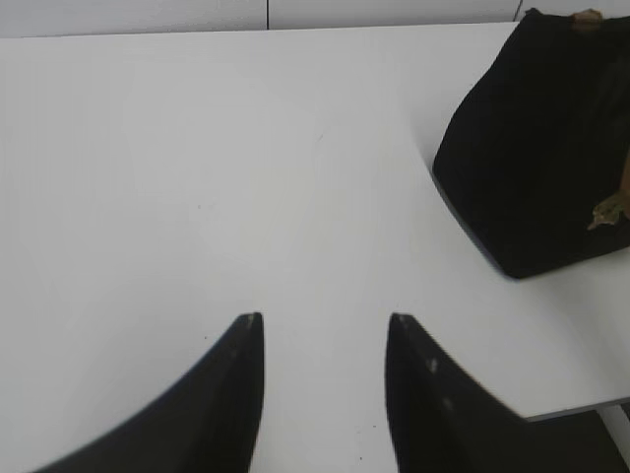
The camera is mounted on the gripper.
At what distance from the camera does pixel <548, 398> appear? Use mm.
299 mm
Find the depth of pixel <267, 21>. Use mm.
607 mm
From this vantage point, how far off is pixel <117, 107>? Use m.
0.473 m
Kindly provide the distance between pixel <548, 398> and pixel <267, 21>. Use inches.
20.2 in
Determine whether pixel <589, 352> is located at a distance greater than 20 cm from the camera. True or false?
True
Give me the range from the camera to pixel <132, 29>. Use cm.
56.9 cm
